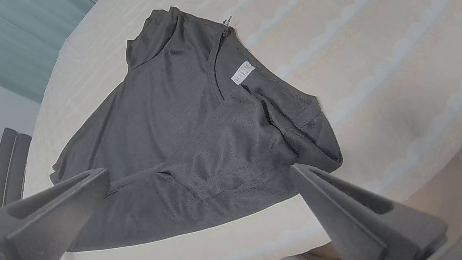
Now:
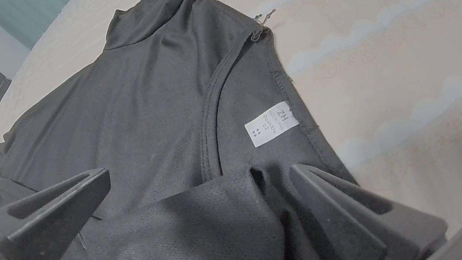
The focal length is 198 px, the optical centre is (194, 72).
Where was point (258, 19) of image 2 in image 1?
[224, 23]
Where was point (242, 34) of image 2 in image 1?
[218, 34]
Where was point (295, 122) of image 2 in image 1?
[253, 67]
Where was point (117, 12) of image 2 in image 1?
[128, 42]
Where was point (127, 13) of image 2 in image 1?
[136, 41]
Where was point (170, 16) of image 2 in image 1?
[171, 35]
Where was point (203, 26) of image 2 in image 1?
[194, 35]
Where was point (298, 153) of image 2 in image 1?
[257, 80]
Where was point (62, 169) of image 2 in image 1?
[126, 155]
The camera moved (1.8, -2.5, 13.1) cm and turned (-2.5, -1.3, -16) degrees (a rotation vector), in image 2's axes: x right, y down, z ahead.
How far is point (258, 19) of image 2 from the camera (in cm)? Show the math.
Same point in image 1: (224, 23)
Lens distortion: small
With the camera's turn undone = (224, 23) rotated by (2.5, 1.3, 16) degrees = (243, 25)
Parallax in x = 243 - 258 = -15 px
Pixels from centre = 243 - 194 = 49 px
Depth = (focal length × move right - pixels from centre × move ahead) / parallax = (198 × 1.8 - 49 × 13.1) / (-15) = (356.4 - 641.9) / (-15) = -285.5 / (-15) = 19.0 cm
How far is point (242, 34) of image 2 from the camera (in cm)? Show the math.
Same point in image 1: (218, 34)
Lens distortion: small
With the camera's turn undone = (218, 34) rotated by (2.5, 1.3, 16) degrees = (234, 34)
Parallax in x = 234 - 242 = -8 px, too small to triangulate
Estimated depth ≈ 17.8 cm
